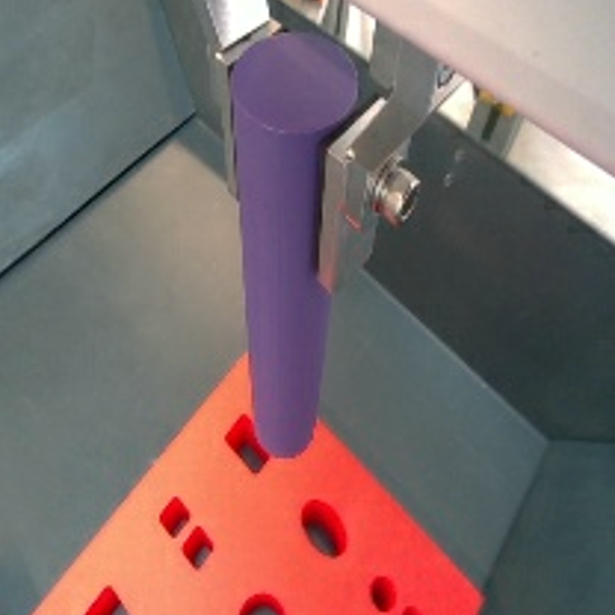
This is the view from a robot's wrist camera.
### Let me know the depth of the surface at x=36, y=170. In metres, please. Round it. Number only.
0.48

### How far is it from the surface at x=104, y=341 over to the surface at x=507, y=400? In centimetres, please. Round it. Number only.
40

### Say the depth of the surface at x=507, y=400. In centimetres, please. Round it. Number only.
46

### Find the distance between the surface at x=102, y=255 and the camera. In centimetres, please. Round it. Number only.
49

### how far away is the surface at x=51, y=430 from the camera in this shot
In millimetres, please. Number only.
406

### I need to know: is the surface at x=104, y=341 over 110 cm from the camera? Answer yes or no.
no

